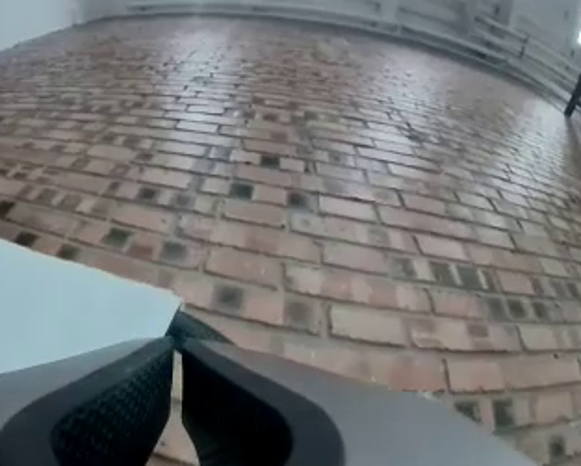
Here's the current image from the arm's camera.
> How far is point (116,188) from me, looking through this camera in millimetres?
462 mm
> If you measured straight from point (199,147) to point (101,6) with a ruler, what would you get in millimetres?
3798 mm
> When you look at this photo, can you tell me which of the two, point (175,65) or point (418,249), is positioned farther away from the camera that took it?
Point (175,65)
> Guess how far point (101,6) is from the lens. I need it in millimetres.
2308 mm
> Could you estimate how far point (199,147) is from the camera in millimetres?
614 mm
> I'm trying to figure out if point (4,220) or point (175,17) is closer to the camera. Which?
Point (4,220)
